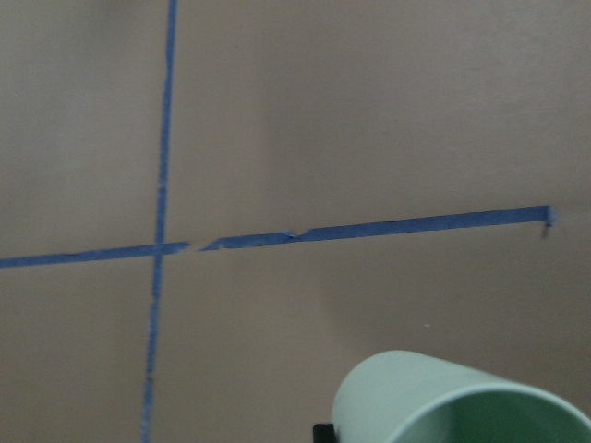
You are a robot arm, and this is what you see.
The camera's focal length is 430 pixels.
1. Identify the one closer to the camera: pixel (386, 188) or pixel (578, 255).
pixel (578, 255)
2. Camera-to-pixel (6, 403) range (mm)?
402
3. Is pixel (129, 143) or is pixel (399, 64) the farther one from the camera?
pixel (129, 143)
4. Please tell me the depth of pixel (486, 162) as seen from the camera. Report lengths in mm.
300
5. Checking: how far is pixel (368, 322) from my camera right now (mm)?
305
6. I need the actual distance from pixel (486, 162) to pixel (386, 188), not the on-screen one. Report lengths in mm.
71
